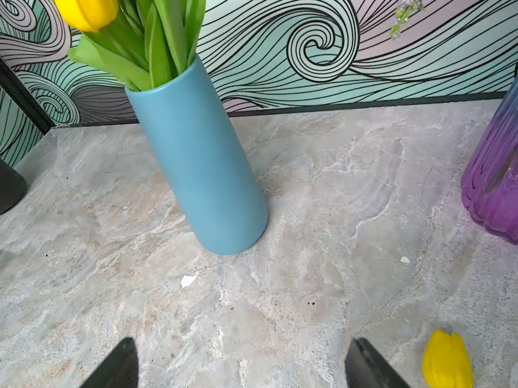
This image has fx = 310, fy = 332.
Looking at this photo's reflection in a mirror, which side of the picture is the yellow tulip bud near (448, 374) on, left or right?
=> left
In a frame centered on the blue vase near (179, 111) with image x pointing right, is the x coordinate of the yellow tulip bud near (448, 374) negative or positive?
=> positive
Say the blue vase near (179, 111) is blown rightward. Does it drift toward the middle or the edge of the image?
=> the middle
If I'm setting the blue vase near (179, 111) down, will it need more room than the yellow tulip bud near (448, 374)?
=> yes
